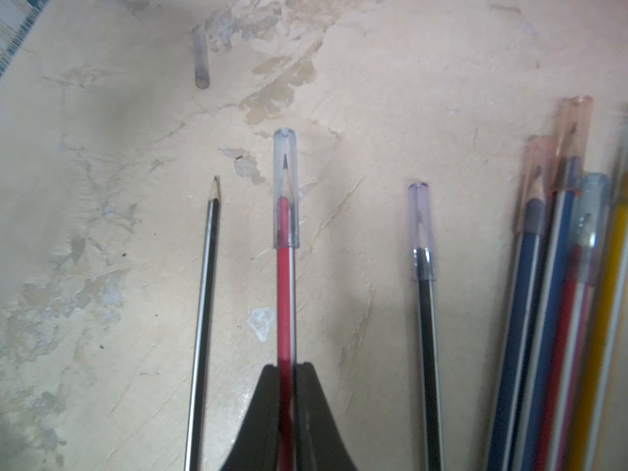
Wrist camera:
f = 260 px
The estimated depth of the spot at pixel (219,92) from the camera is 19 cm.
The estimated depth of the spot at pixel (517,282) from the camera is 13 cm.
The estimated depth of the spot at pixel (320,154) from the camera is 17 cm.
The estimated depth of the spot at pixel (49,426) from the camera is 15 cm.
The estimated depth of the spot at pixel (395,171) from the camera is 16 cm.
